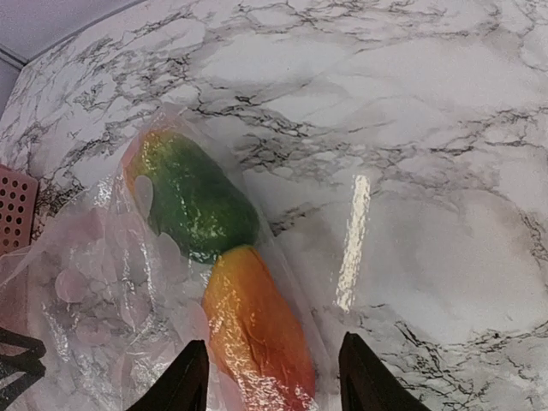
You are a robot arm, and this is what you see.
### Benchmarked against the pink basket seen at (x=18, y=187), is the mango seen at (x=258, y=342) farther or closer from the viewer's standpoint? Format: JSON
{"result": "closer"}

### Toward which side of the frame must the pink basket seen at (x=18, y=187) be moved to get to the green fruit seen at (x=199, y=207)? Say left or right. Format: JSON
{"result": "right"}

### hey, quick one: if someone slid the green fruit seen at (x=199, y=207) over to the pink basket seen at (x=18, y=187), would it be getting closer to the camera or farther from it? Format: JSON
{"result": "farther"}

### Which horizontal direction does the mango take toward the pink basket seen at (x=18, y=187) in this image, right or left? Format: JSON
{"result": "left"}

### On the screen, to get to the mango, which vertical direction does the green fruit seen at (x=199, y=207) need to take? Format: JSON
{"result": "down"}

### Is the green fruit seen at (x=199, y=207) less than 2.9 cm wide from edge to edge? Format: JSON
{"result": false}

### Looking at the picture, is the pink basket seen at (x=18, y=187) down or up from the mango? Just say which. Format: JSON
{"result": "up"}

